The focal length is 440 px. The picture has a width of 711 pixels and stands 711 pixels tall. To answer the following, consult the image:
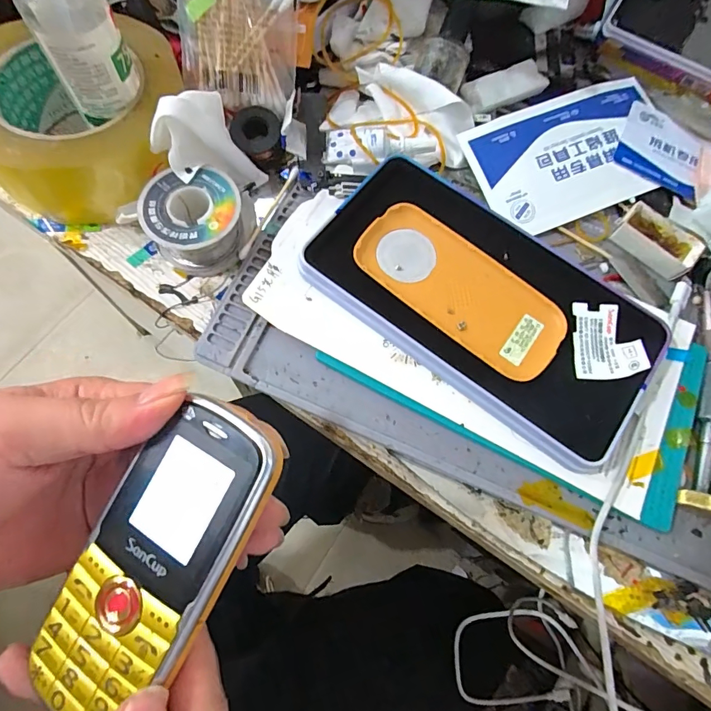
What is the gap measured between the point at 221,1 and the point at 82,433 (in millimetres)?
237

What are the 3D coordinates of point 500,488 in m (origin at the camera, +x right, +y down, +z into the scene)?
(0.074, 0.067, 0.222)

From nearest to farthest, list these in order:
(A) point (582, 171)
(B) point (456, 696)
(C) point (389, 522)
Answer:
(A) point (582, 171) → (B) point (456, 696) → (C) point (389, 522)

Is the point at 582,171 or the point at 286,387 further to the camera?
the point at 582,171

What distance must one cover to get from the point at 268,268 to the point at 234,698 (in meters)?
0.437

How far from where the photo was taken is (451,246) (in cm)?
24.8

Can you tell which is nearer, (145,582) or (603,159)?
(145,582)

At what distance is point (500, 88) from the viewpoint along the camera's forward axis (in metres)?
0.295

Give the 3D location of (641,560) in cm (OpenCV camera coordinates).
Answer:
(14.1, 10.1, 21.6)

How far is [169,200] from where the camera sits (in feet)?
0.780

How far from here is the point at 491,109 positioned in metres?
0.297

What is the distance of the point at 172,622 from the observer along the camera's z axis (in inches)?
5.76

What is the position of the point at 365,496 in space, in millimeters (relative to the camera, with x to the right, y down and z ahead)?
(17, 238, 736)

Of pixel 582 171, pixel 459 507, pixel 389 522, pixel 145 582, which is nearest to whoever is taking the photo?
pixel 145 582

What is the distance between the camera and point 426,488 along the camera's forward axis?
0.742ft

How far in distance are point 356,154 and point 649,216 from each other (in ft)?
0.614

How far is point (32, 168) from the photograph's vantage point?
0.727 ft

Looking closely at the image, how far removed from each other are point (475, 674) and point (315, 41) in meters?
0.618

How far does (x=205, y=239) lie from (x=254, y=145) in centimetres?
7.8

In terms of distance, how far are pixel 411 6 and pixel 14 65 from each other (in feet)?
0.780

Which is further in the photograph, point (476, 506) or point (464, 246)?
point (464, 246)

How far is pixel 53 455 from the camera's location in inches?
5.92

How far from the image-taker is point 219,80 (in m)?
0.255
